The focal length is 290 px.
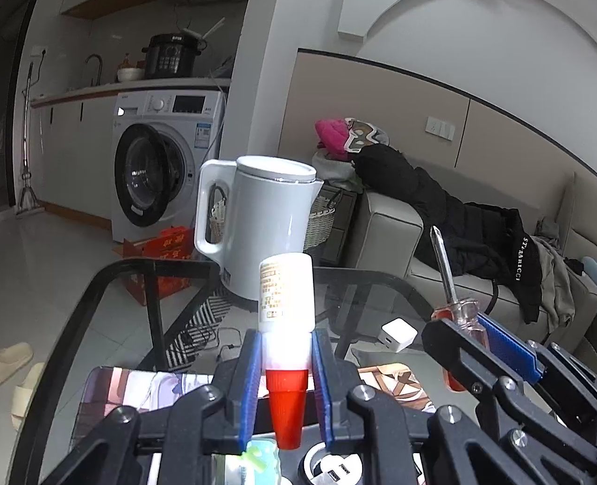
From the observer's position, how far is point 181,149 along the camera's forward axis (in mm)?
1137

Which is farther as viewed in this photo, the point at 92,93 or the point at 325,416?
the point at 92,93

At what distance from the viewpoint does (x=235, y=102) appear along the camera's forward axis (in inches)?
42.28

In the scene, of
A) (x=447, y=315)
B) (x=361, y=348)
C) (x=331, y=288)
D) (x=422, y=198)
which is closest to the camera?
(x=447, y=315)

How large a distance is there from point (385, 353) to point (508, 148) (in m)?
1.670

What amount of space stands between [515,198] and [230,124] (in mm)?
1686

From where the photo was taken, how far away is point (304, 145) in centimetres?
160.6

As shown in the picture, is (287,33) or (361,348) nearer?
(361,348)

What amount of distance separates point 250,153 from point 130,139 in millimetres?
584

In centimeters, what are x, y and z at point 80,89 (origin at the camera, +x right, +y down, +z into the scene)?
(-130.9, -97.6, 118.9)

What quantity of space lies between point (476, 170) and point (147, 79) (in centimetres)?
187.2

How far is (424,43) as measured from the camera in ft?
4.213

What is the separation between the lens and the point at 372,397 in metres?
0.073

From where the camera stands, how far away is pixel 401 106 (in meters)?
1.431

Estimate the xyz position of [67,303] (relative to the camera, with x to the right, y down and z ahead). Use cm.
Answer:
(-95.8, 23.7, 89.0)

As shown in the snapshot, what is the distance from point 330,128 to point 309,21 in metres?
0.792

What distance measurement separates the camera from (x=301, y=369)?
0.106 metres

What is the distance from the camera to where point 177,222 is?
1.264m

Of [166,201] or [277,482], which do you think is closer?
[277,482]

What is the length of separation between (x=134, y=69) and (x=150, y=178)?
0.651 meters

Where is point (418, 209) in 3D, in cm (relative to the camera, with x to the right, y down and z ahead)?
(46.6, -13.4, 104.3)

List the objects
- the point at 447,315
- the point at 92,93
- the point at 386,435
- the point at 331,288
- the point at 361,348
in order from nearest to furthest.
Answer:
the point at 386,435 < the point at 447,315 < the point at 361,348 < the point at 331,288 < the point at 92,93

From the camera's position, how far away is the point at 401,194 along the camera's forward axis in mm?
1083
